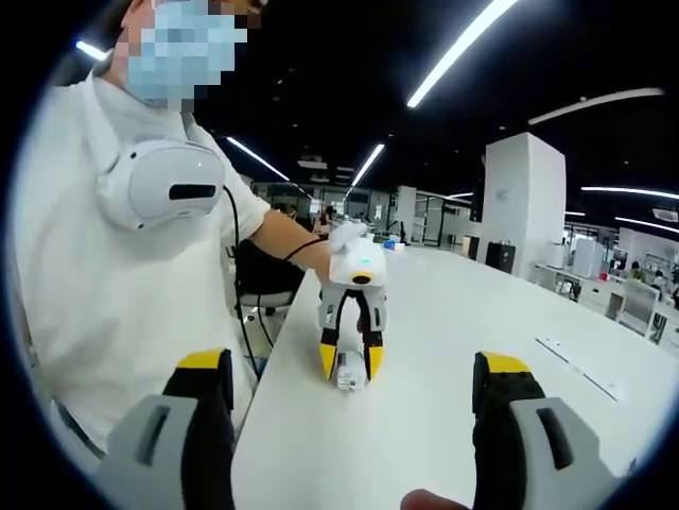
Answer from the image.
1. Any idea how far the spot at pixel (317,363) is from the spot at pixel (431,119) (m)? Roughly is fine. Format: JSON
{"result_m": 3.61}
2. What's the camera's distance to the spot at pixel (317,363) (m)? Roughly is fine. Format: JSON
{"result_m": 0.31}
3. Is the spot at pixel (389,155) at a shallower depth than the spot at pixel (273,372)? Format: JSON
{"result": false}
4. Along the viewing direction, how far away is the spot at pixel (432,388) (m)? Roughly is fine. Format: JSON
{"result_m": 0.26}
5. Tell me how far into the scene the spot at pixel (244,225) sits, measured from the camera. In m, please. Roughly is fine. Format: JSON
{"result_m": 0.38}
